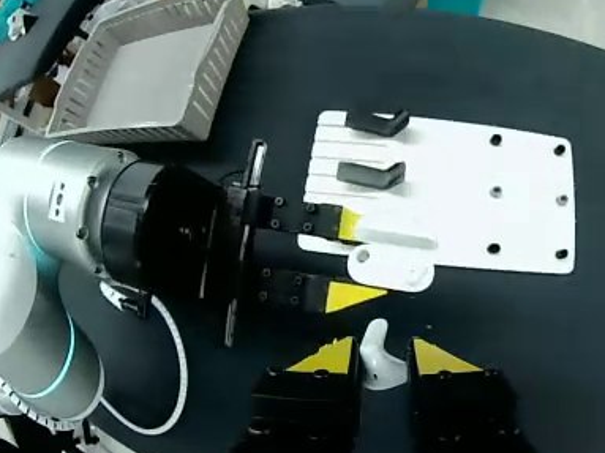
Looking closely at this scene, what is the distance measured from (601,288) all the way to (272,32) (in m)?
0.551

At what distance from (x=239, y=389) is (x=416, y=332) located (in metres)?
0.213

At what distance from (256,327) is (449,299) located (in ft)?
0.686

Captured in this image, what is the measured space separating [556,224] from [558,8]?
5.465 feet

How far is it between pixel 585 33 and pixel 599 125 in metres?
1.455

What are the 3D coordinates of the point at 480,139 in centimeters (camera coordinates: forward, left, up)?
(31.4, -19.0, 9.6)

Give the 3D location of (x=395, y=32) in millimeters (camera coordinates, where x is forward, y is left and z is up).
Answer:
(377, -111, 260)

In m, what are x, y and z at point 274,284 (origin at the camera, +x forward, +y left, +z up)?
(0.202, 0.018, -0.035)

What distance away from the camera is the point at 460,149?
1.048 ft

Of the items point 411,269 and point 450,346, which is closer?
point 411,269

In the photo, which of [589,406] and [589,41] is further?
[589,41]

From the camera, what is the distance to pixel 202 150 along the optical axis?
418 mm

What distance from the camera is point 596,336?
249 millimetres

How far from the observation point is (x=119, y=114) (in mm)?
491

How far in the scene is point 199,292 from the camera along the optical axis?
0.198m

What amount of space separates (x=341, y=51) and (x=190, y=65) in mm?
241

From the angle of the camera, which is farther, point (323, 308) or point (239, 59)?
point (239, 59)

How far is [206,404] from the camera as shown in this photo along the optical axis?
1.192ft

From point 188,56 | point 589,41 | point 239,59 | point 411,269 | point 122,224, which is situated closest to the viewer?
point 122,224

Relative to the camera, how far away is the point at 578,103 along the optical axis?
0.292m

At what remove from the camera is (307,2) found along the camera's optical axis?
0.620 metres

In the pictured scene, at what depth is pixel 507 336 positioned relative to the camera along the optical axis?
0.283 metres

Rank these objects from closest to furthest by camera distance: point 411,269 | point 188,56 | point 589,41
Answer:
1. point 411,269
2. point 188,56
3. point 589,41
